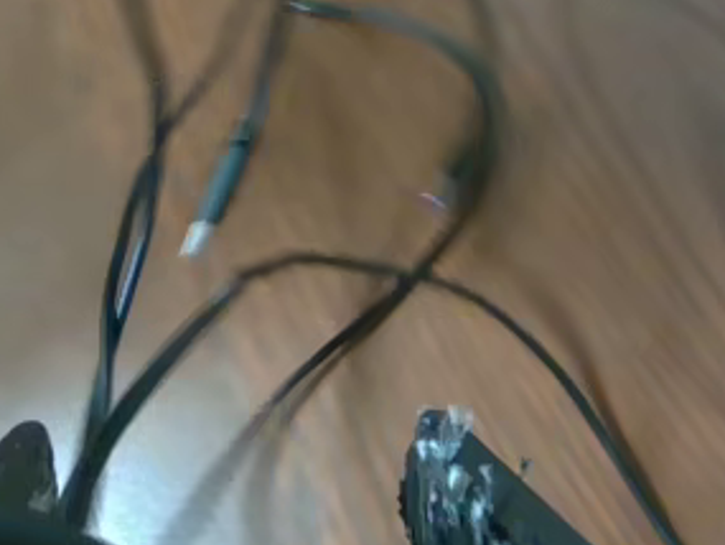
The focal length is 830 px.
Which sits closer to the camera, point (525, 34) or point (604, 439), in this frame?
Point (604, 439).
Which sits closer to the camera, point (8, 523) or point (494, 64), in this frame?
Point (8, 523).
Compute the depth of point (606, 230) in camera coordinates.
Approx. 15.3 inches.
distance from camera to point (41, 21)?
Approx. 17.6 inches.
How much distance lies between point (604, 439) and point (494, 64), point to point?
Approx. 7.1 inches.
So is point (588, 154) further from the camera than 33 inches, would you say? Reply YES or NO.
NO.
